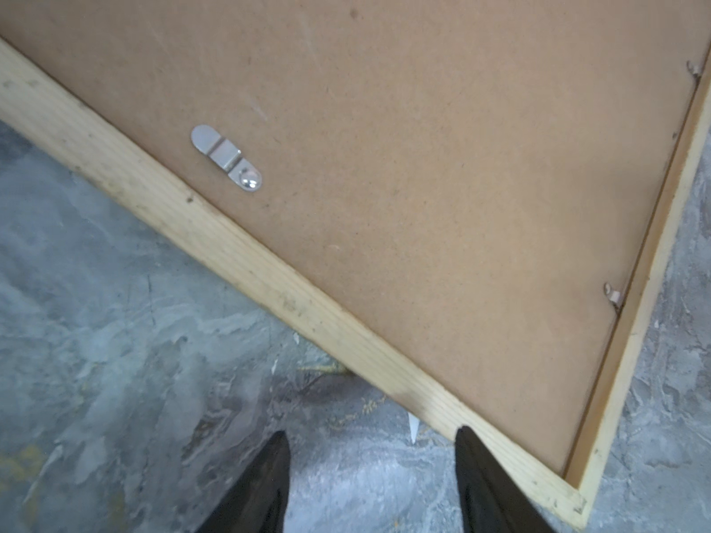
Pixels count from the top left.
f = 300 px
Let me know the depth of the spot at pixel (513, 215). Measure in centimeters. 14.3 cm
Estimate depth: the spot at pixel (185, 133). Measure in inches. 3.8 in
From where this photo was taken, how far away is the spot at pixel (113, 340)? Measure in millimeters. 94 mm
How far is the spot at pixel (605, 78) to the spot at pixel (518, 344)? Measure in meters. 0.168 m
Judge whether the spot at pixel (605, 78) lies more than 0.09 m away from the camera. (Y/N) Y
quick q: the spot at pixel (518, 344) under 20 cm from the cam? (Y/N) Y
